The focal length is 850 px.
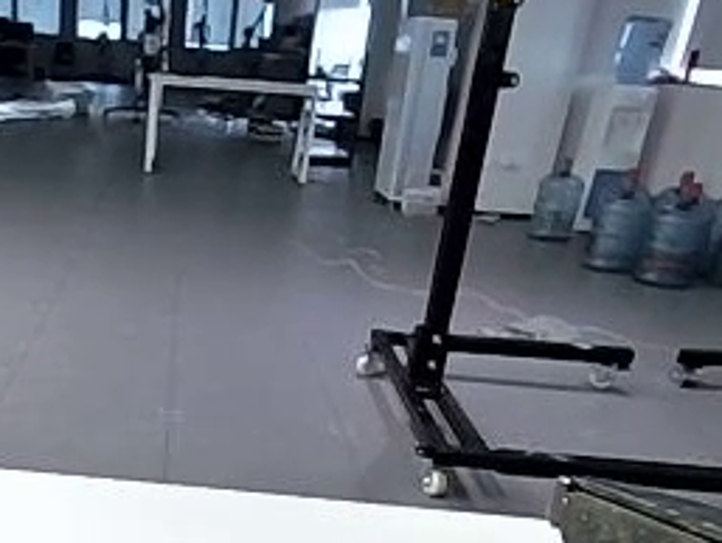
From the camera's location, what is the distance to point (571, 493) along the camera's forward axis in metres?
0.096

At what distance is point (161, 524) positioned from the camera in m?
0.411

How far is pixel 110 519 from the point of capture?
16.05 inches

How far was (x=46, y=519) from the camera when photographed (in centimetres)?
39.6
